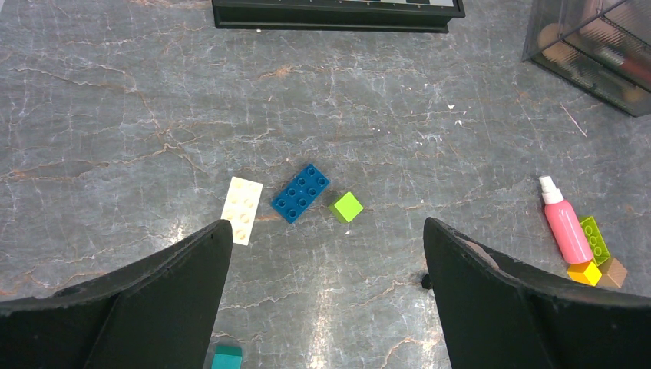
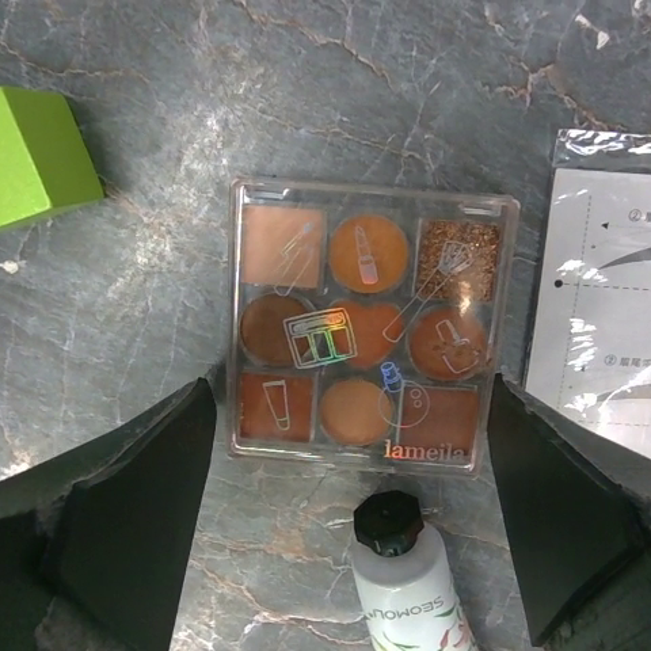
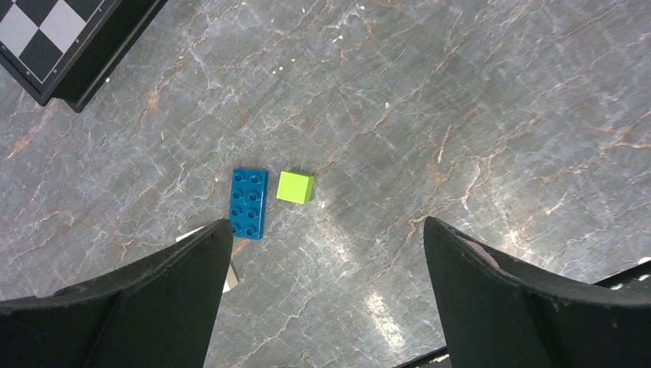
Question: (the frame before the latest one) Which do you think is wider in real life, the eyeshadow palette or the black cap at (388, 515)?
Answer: the eyeshadow palette

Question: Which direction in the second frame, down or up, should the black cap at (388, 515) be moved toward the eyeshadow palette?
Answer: up

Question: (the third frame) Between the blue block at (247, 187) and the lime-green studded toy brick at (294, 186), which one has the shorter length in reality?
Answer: the lime-green studded toy brick

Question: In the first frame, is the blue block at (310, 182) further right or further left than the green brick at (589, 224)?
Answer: left

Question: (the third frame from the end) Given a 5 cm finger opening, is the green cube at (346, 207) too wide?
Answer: no

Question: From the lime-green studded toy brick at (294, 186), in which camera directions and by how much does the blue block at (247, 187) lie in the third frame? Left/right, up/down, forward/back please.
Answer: left by 4.6 cm, then down by 0.1 cm, then forward by 2.2 cm

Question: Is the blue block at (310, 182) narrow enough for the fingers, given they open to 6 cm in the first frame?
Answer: yes

